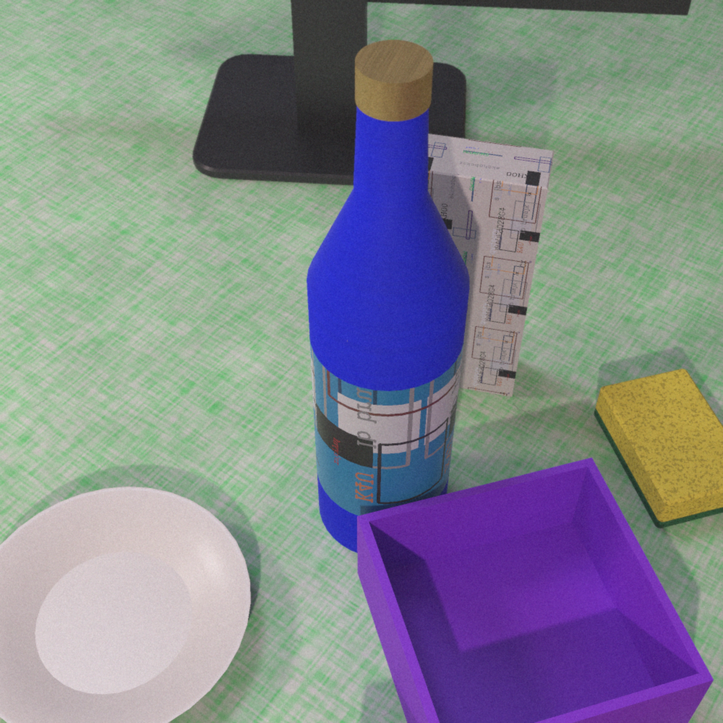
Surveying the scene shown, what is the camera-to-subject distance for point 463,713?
528 mm

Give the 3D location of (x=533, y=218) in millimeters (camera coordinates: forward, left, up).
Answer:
(558, -94, 78)

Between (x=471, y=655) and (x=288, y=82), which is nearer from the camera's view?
(x=471, y=655)

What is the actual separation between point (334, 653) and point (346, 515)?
7.4cm

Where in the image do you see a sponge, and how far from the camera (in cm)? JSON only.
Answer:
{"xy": [666, 445], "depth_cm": 61.1}

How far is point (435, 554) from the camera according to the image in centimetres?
58.6

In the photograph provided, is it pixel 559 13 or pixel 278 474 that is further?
pixel 559 13

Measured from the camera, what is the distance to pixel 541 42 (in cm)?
95.5

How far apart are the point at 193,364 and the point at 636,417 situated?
0.952 feet

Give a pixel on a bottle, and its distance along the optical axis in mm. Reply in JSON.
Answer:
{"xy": [386, 309], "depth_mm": 447}

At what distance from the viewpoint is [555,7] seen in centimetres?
77.3

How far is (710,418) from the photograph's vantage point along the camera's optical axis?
24.60 inches

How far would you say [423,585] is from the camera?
0.576m

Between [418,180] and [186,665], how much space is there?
286 millimetres

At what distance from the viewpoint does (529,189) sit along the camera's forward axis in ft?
1.787

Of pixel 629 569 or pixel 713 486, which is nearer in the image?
pixel 629 569

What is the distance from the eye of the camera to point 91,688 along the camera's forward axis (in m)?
0.535

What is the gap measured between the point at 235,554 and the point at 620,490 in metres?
0.235

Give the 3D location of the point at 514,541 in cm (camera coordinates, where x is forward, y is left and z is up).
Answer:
(59.6, -8.9, -10.4)
